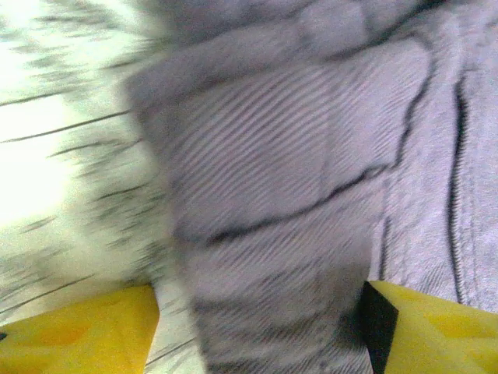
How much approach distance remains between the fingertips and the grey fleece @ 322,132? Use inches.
1.2 inches
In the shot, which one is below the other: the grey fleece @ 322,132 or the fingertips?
the fingertips
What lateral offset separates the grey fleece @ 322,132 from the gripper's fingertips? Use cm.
2.2 centimeters to the right
